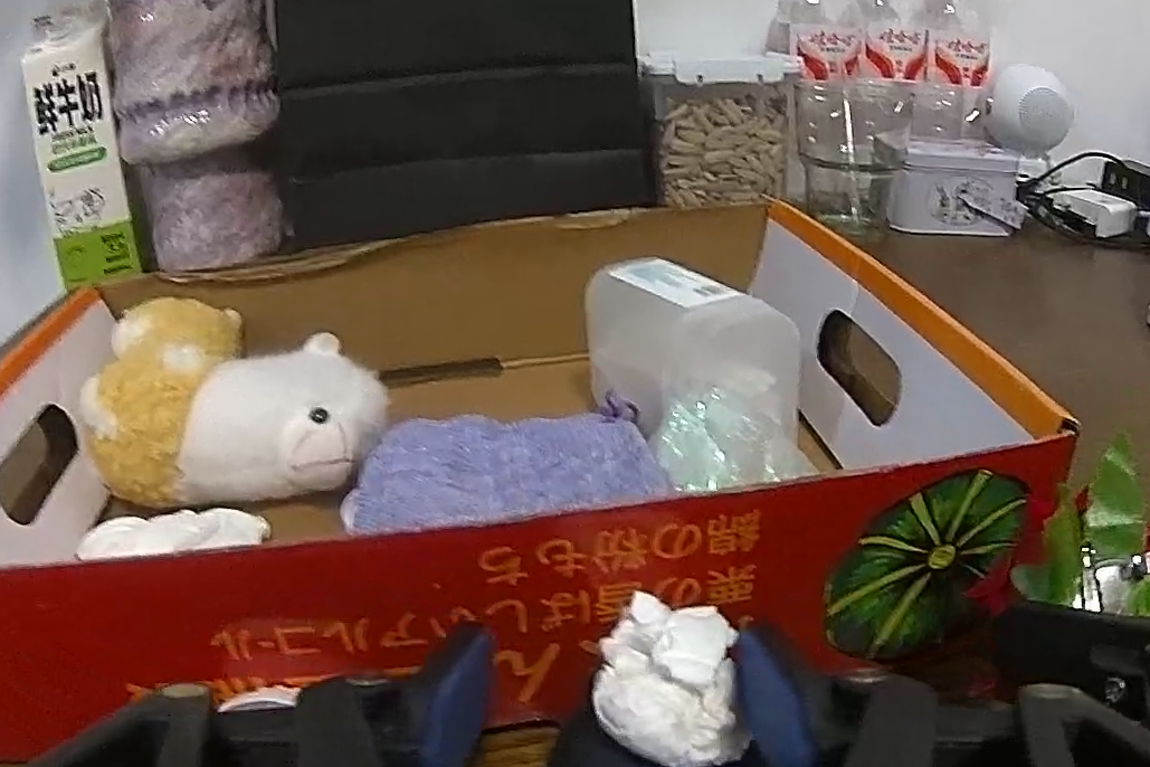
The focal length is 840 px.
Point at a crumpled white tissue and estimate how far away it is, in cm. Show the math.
Location: (676, 693)
Edges: (660, 764), (691, 607)
Apparent size = sqrt((691 - 660)**2 + (764 - 607)**2) = 160 px
Real size ~ 3.1 cm
Depth = focal length * real size / apparent size = 840 * 3.1 / 160 = 16.3 cm
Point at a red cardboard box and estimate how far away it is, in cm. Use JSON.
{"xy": [402, 615], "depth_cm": 17.2}
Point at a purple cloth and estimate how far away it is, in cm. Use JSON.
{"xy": [503, 463], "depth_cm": 27.7}
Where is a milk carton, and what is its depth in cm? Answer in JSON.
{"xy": [78, 155], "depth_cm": 53.5}
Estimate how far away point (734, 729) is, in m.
0.147
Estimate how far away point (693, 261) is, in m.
0.387
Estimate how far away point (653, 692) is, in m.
0.150
